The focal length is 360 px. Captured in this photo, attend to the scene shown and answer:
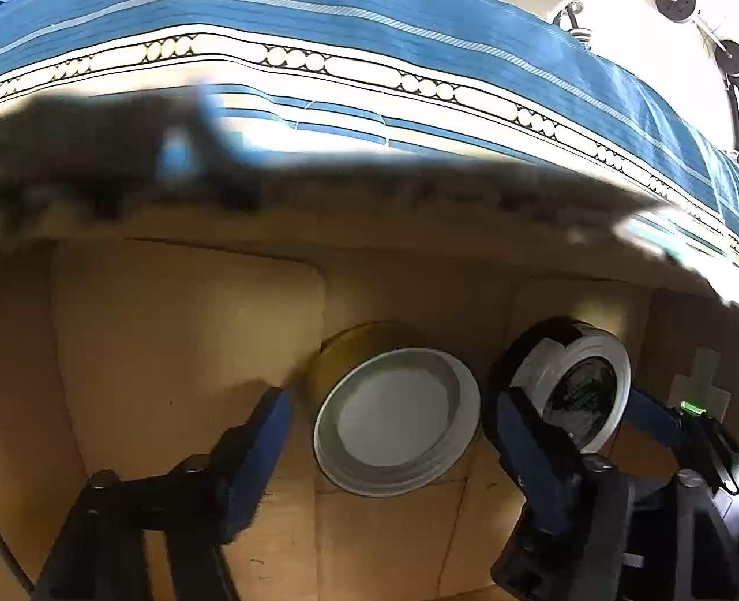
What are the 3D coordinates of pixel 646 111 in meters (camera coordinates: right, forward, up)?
(0.152, 0.130, 0.106)

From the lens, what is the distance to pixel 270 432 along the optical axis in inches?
3.99

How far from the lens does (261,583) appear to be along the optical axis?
14.7 cm

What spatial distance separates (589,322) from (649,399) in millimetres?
61

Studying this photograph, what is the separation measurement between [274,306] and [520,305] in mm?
109

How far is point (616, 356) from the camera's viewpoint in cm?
14.4

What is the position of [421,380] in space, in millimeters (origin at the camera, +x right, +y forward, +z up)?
(19, 128, -29)

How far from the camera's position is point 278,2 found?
90mm

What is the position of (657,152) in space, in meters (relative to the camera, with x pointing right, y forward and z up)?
(0.162, 0.137, 0.084)

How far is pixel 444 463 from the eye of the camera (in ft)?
0.440

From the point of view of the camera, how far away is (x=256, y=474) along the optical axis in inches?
3.47

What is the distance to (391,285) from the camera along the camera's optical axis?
13.8cm

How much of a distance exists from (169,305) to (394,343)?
3.27 inches

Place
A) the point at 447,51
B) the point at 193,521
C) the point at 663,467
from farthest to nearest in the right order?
the point at 663,467, the point at 447,51, the point at 193,521

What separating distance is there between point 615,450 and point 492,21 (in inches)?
11.13

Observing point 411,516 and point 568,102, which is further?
point 411,516

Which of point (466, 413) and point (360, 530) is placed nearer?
point (466, 413)

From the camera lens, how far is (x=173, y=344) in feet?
0.385

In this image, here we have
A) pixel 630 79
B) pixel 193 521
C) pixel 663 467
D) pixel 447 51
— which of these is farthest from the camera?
pixel 663 467

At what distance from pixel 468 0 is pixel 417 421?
0.580 feet

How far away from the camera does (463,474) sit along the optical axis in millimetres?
167

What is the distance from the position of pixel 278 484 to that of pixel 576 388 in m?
0.144
